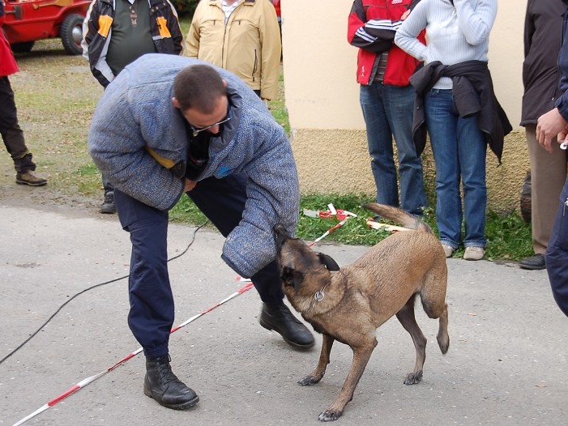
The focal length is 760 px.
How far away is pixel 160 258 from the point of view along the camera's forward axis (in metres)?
3.80

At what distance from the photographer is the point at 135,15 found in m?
6.52

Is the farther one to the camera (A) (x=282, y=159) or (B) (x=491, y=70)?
(B) (x=491, y=70)

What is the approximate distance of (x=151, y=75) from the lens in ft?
11.5

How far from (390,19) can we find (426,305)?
2.87m

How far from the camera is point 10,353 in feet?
14.8

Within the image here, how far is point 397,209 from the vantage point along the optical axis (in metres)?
4.27

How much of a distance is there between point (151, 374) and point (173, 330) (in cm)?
83

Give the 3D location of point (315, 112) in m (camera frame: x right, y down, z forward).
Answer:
(0.30, -0.94, 7.07)

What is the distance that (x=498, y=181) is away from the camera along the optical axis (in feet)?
21.2

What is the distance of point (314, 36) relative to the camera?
6919 mm

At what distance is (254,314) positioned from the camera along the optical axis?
195 inches

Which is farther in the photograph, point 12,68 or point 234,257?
point 12,68

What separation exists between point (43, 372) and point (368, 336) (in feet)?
6.18

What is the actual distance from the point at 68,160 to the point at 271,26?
3360 millimetres

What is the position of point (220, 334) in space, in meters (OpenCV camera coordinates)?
(-0.39, 0.75, 4.69)

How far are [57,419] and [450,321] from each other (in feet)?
7.90

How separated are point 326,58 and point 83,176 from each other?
3060mm

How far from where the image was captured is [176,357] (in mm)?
4409

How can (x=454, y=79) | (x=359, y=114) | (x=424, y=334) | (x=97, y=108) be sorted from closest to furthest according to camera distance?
1. (x=97, y=108)
2. (x=424, y=334)
3. (x=454, y=79)
4. (x=359, y=114)

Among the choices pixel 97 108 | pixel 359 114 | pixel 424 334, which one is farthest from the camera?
pixel 359 114

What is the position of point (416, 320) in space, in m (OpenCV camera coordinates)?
(0.81, 0.66, 4.62)

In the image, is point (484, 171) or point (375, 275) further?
point (484, 171)
